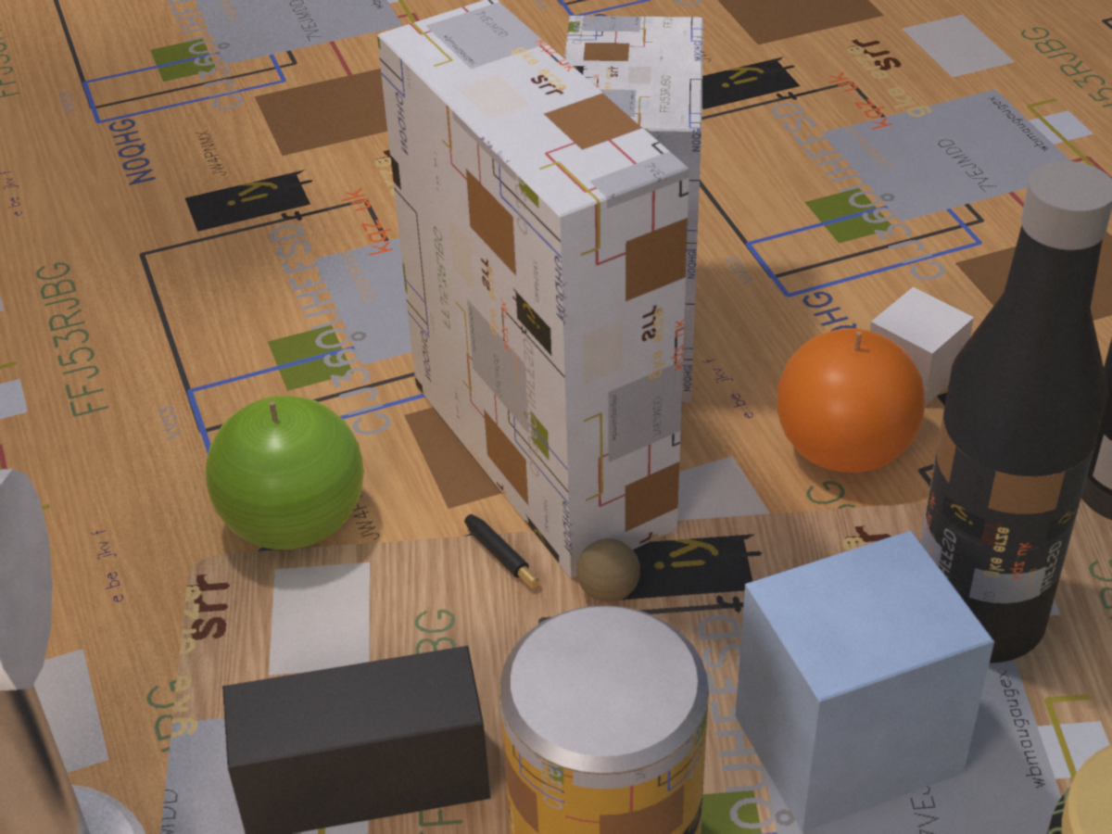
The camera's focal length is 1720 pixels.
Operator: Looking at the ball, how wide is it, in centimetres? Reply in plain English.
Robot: Somewhere near 2.8 cm.
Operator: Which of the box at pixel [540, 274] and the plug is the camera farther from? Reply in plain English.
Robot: The plug lies farther out.
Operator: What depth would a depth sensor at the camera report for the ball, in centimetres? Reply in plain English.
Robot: Around 75.4 cm.
